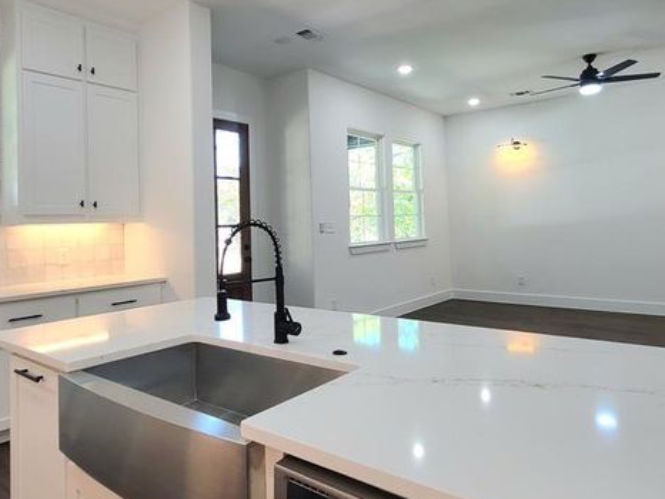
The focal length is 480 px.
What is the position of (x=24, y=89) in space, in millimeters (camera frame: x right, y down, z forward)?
(-2067, -1083, 3079)

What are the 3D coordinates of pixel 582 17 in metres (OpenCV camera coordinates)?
(2.08, -1.95, 3.89)

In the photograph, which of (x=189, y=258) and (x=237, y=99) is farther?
(x=237, y=99)

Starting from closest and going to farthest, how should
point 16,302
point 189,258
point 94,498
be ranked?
point 94,498 < point 16,302 < point 189,258

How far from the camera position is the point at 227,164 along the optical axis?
4.80 metres

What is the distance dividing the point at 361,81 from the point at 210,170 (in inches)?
110

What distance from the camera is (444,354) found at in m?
1.39

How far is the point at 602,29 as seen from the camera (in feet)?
13.5

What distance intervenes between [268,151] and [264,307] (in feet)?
11.1

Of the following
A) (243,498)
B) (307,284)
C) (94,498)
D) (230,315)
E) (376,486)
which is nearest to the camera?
(376,486)

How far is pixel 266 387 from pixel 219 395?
24 cm

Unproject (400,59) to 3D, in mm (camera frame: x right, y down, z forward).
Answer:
(690, -1977, 4792)

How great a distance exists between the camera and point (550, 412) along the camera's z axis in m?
0.98

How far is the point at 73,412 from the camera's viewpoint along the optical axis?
1345 millimetres

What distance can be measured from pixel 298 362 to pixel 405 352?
0.32 m

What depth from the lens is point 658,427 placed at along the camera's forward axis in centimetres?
90

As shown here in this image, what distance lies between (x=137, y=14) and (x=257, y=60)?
1.37m

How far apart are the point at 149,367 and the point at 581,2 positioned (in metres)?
3.96

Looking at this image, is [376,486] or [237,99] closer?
[376,486]

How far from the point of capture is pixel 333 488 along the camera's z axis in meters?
0.84

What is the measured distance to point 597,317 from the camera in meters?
6.01

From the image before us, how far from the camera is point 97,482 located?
136 centimetres

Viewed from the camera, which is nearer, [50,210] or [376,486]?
[376,486]
